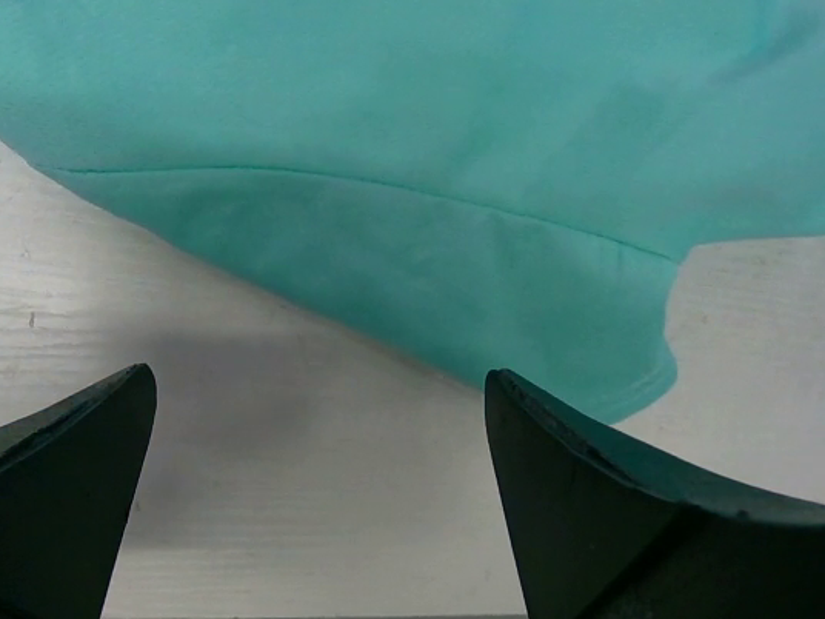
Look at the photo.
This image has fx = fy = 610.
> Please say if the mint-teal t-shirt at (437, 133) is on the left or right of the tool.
The mint-teal t-shirt at (437, 133)? right.
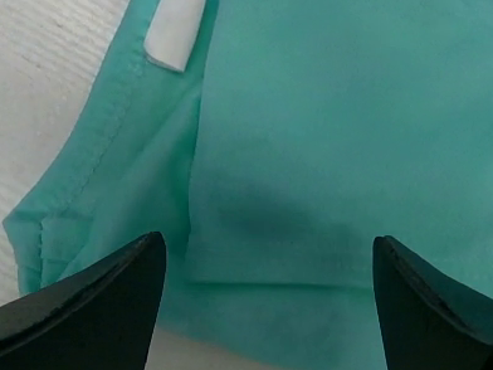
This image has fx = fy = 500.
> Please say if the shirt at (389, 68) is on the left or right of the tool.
The shirt at (389, 68)? right.
